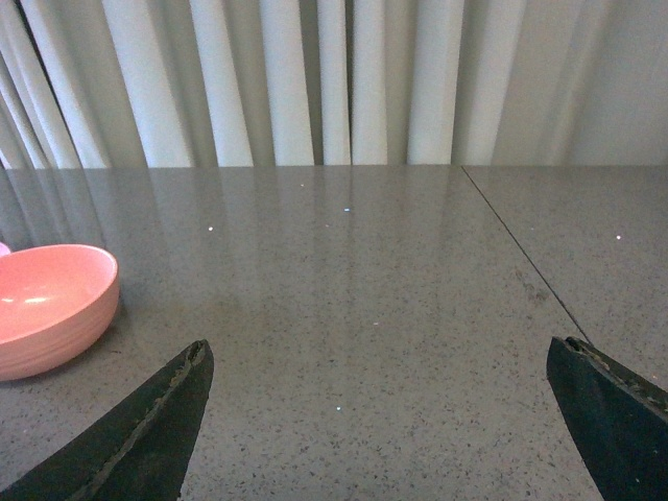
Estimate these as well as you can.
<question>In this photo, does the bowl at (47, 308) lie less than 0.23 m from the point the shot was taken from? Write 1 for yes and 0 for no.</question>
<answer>0</answer>
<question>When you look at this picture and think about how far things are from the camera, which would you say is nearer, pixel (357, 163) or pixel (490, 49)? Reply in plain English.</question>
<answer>Checking pixel (357, 163) against pixel (490, 49), the one with less depth is pixel (490, 49).</answer>
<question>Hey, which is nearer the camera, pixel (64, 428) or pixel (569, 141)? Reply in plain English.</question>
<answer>The nearer to the camera, of pixel (64, 428) and pixel (569, 141), is pixel (64, 428).</answer>
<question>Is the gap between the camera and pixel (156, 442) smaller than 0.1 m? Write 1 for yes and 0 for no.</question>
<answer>1</answer>
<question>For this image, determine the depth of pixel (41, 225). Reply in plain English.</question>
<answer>The image puts pixel (41, 225) at a depth of 0.546 m.</answer>
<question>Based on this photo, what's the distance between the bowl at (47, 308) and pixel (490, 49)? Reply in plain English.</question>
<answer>The distance separating the bowl at (47, 308) and pixel (490, 49) is roughly 0.656 m.</answer>
